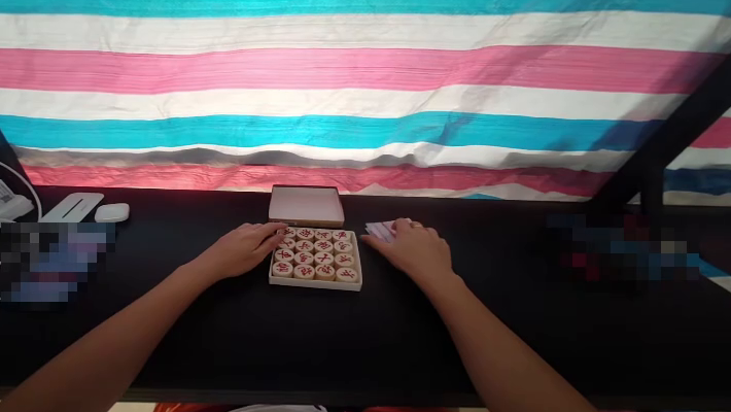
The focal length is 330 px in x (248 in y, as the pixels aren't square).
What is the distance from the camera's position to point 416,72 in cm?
47.2

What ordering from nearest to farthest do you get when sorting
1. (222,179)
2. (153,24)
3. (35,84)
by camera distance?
1. (153,24)
2. (35,84)
3. (222,179)

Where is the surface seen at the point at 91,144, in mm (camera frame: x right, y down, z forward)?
(-459, -132, 447)

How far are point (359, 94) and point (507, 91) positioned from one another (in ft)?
0.71

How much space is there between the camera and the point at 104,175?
0.52 metres

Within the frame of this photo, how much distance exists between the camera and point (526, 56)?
50.7 cm

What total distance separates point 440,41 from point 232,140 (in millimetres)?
356

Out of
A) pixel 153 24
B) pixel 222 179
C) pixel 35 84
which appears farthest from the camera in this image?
pixel 222 179

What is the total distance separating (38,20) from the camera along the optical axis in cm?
28.5

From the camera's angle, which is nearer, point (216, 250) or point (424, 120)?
point (216, 250)

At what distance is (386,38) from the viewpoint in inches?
16.69

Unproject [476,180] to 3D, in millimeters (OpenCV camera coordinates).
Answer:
(198, -69, 690)

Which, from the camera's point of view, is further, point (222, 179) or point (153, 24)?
point (222, 179)

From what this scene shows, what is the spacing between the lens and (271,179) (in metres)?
0.59

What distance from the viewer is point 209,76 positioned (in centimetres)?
38.9

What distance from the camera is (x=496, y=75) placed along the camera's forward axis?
51.9 cm

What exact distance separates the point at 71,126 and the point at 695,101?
3.261 ft

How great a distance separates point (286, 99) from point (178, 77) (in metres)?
0.16

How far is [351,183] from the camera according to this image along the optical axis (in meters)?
0.63

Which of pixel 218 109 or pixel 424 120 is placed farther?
pixel 424 120

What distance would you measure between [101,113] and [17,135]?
19.5 cm

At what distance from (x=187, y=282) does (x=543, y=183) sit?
2.258 feet

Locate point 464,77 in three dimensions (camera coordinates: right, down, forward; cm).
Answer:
(14.6, -25.8, 52.0)
